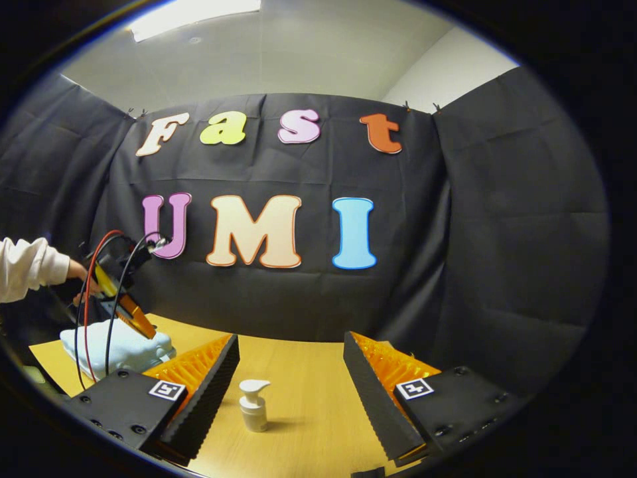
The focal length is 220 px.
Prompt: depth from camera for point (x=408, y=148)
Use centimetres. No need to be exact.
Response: Roughly 90 cm.

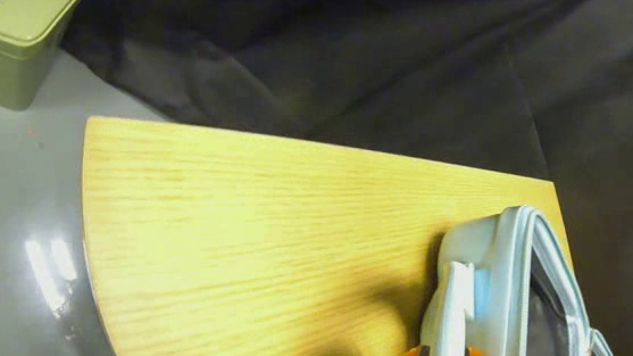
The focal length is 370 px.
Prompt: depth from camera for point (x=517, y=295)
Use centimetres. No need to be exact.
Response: Roughly 14 cm.

